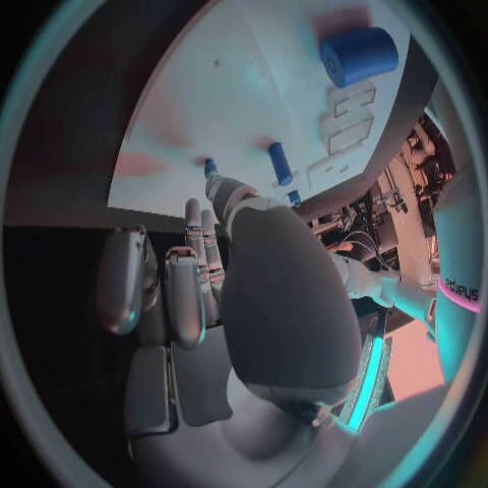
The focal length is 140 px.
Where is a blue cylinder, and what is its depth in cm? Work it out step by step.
Position in the image: (284, 173)
Endpoints: (273, 144), (287, 185)
Size in the image = sqrt((287 - 273)^2 + (185 - 144)^2) = 43 px
Real size ≈ 4.2 cm
Distance = focal length * real size / size in the image = 140 * 4.2 / 43 = 13.7 cm
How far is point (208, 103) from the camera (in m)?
0.086
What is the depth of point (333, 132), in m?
0.117
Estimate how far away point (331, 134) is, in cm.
12.0
